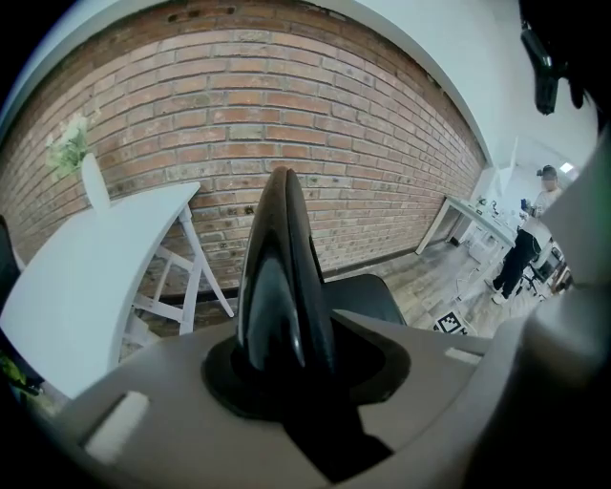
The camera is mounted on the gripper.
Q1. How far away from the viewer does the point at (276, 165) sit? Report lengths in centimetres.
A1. about 50.1 cm

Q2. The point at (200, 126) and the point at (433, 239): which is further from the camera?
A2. the point at (433, 239)

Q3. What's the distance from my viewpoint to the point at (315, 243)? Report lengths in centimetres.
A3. about 83.1 cm

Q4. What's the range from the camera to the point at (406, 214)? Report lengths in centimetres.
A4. about 98.7 cm

